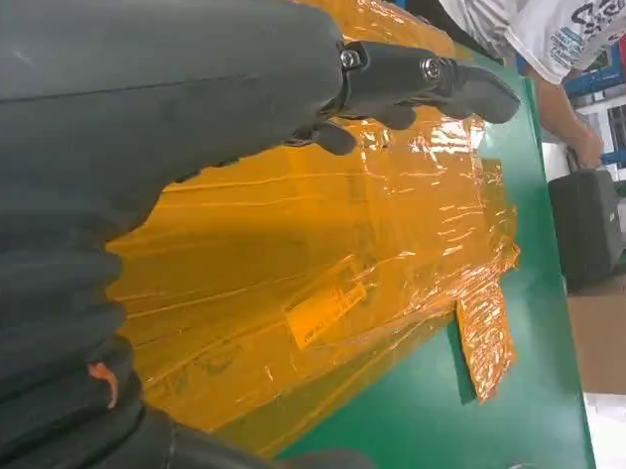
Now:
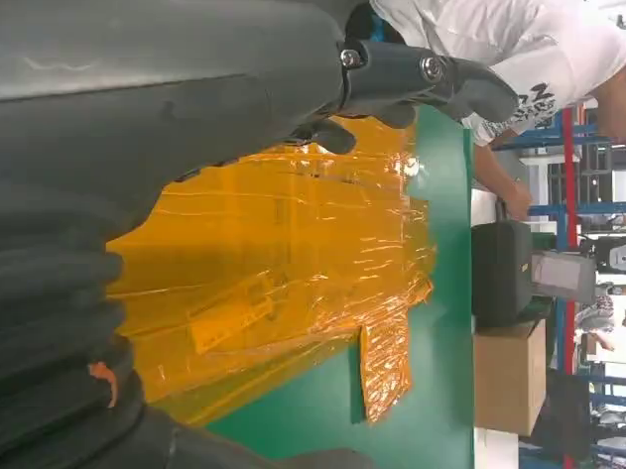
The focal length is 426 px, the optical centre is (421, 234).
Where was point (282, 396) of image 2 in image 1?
[390, 383]
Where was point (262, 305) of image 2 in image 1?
[354, 291]
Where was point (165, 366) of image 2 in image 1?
[270, 366]
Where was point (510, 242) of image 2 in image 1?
[593, 191]
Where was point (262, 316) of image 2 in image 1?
[356, 303]
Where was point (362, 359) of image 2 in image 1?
[462, 335]
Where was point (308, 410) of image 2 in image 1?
[417, 394]
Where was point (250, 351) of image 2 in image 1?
[351, 340]
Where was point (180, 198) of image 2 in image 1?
[252, 188]
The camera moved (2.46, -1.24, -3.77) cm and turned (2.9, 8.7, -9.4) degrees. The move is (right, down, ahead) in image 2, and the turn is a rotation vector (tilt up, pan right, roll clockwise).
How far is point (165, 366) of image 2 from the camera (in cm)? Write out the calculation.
In image 1: (270, 366)
Lens distortion: small
Without the rotation = (270, 366) rotated by (-2.9, -8.7, 9.4) degrees = (165, 366)
Disparity in x = 165 - 165 = 0 px, too small to triangulate
Estimated depth ≈ 28.1 cm
